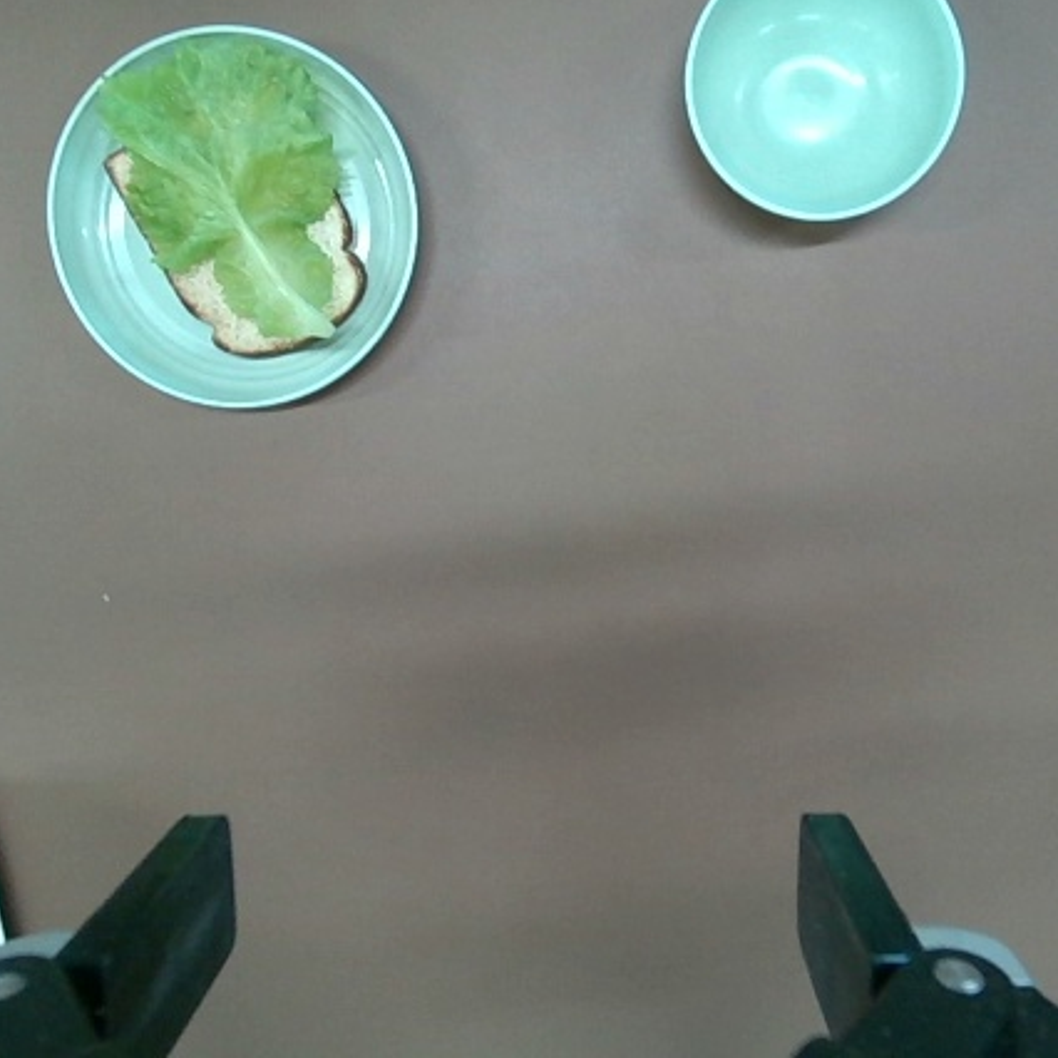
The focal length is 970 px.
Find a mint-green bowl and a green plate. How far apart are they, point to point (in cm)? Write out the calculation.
Mint-green bowl: pixel (823, 88), depth ≈ 50.6 cm
Green plate: pixel (120, 294), depth ≈ 52.9 cm
Offset across the image ≈ 39.6 cm
Depth offset = 52.9 − 50.6 = 2.3 cm
Total distance = √(offset across the image² + depth offset²) = √(39.6² + 2.3²) = 39.7 cm
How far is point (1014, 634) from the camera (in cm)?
55.1
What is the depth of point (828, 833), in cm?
13.9
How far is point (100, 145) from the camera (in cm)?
51.6
